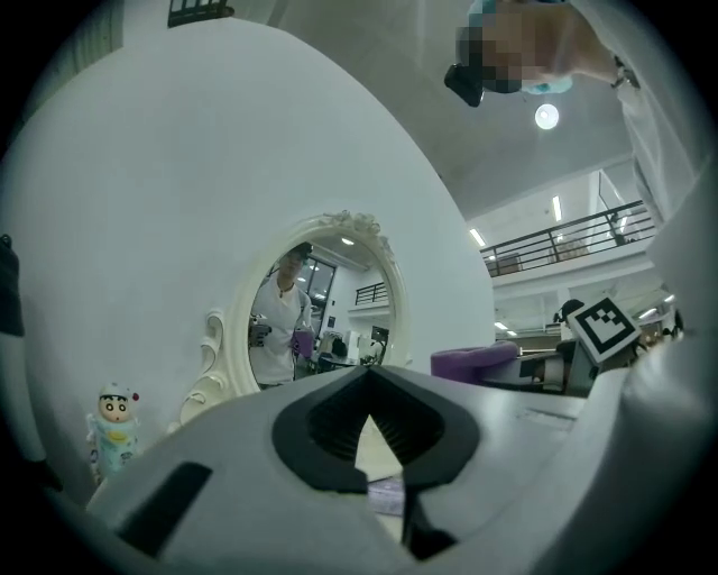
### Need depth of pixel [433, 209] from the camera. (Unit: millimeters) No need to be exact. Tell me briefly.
Looks like 998 mm.

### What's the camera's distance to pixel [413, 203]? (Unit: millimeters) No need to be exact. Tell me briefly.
About 838 mm.

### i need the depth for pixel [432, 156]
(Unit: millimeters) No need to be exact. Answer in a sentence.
The camera is 3476 mm from pixel [432, 156].

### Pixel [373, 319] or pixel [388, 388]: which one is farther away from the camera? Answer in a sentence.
The farther one is pixel [373, 319].

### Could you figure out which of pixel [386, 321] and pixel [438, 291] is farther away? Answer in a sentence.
Pixel [438, 291] is the more distant one.

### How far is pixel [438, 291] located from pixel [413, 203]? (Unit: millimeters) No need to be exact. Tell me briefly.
About 480 mm, straight-line.

